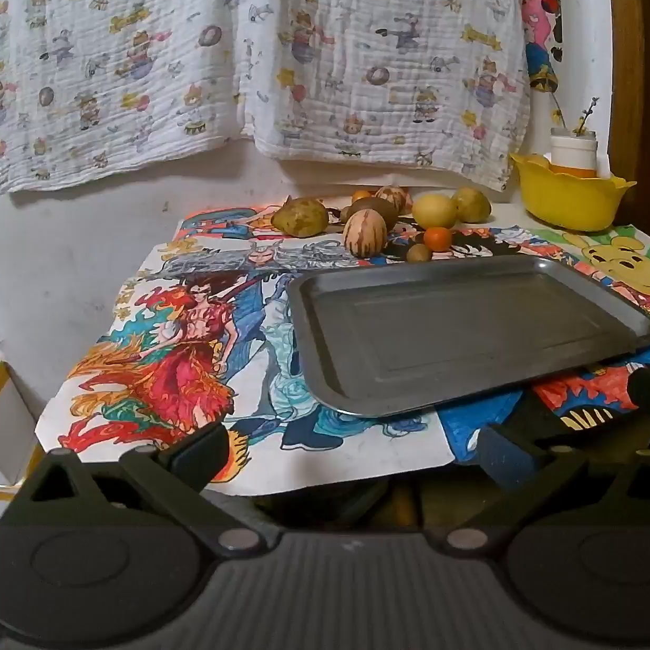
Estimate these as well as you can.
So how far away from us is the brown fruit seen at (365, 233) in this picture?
Approximately 41.6 cm
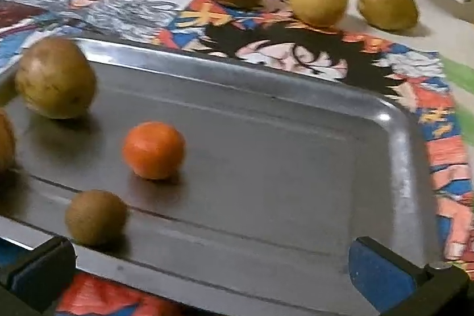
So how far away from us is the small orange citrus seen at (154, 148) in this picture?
Approximately 22.3 cm
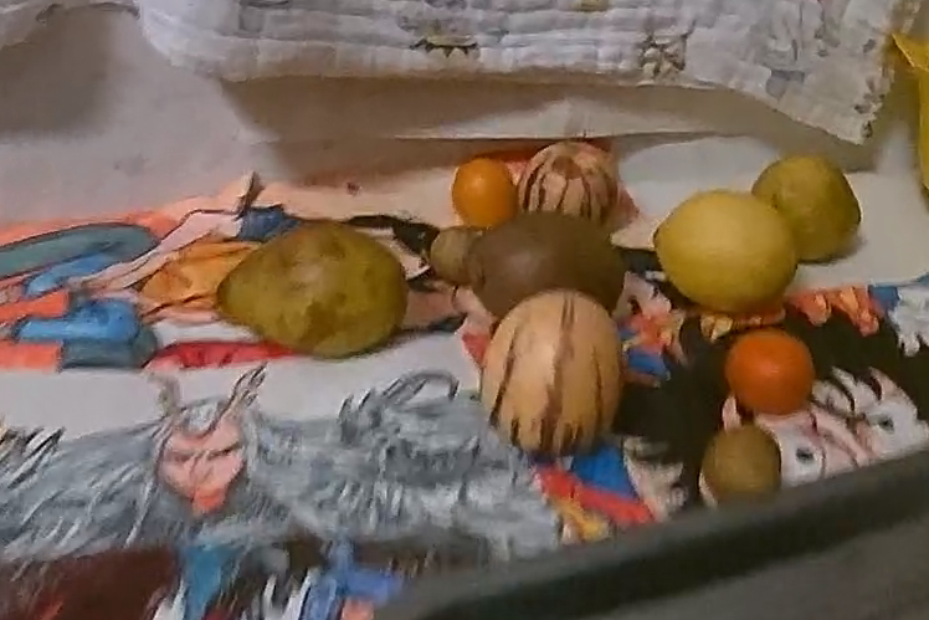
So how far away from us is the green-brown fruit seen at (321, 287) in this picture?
Approximately 33.6 cm
